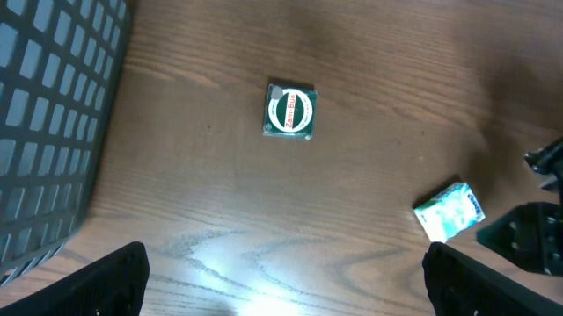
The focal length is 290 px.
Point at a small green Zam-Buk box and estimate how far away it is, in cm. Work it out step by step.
Position in the image: (292, 101)
Opposite edges: (287, 137), (293, 87)
Apparent size = sqrt((293 - 287)^2 + (137 - 87)^2) = 50 px
True size ≈ 6.4 cm
Distance = focal length * true size / apparent size = 290 * 6.4 / 50 = 37.1 cm
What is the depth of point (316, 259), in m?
0.377
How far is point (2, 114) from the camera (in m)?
0.187
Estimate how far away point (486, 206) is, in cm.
40.4
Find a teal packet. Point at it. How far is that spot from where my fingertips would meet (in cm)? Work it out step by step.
Where the fingertips would meet: pixel (281, 259), depth ≈ 9.5 cm
Teal packet: pixel (450, 213), depth ≈ 36.5 cm
Ahead = object depth - fingertip depth = 36.5 - 9.5 = 27.0 cm
Right of the fingertips ≈ 21.5 cm
Down from the fingertips ≈ 3.7 cm
Total distance = sqrt(ahead^2 + right^2 + down^2) = sqrt(27.0^2 + 21.5^2 + 3.7^2) = 34.7 cm
